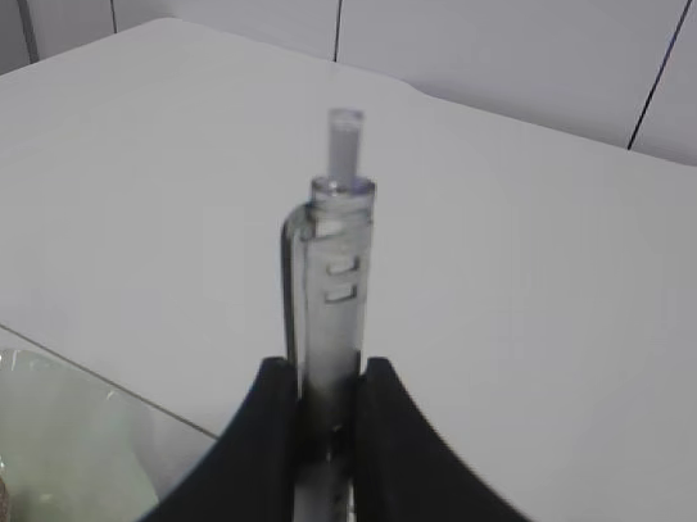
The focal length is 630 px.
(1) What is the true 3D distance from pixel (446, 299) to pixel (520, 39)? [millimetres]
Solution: around 412 mm
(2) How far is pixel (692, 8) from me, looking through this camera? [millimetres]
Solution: around 666 mm
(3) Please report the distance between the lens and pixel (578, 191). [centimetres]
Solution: around 66.1 cm
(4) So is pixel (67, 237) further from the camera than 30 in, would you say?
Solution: nope
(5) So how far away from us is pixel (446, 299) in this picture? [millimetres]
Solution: around 504 mm
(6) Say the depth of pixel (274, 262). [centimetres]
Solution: around 52.1 cm
